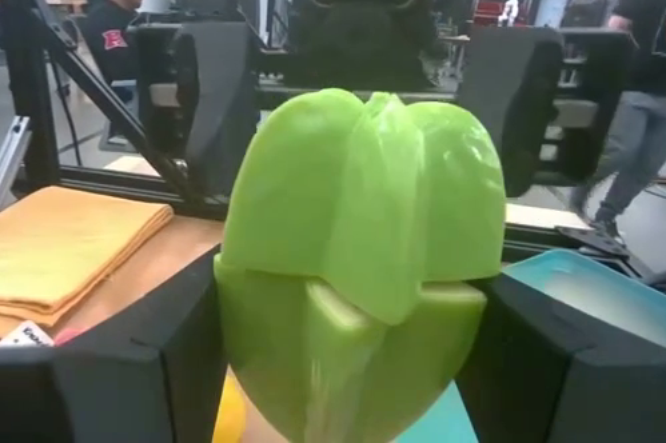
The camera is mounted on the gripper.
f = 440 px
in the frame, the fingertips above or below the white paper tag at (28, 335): above
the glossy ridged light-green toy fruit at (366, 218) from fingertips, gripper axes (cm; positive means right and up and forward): [0, 3, -3]
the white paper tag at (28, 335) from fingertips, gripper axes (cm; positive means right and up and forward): [-21, -16, 18]
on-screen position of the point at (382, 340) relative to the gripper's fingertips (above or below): below
